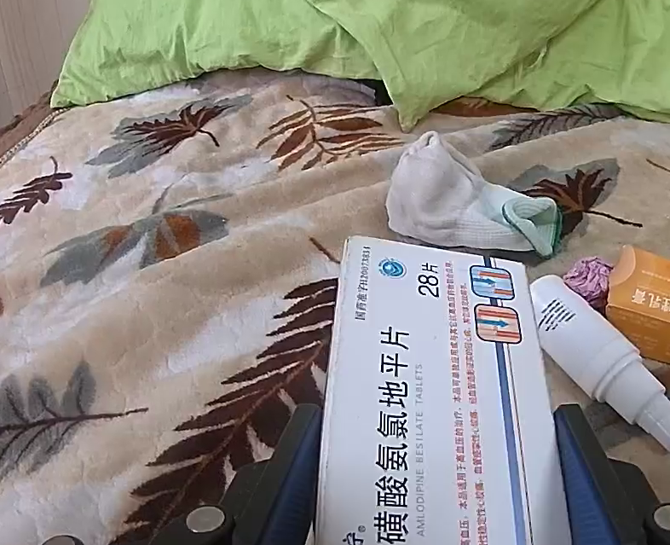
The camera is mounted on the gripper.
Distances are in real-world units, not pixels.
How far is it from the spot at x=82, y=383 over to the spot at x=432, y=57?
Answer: approximately 380 mm
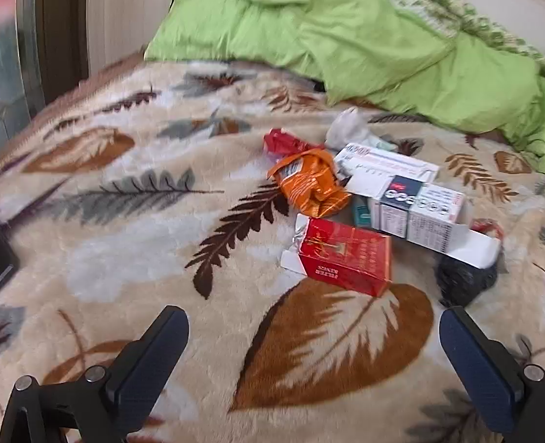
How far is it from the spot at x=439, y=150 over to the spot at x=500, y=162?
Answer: approximately 171 mm
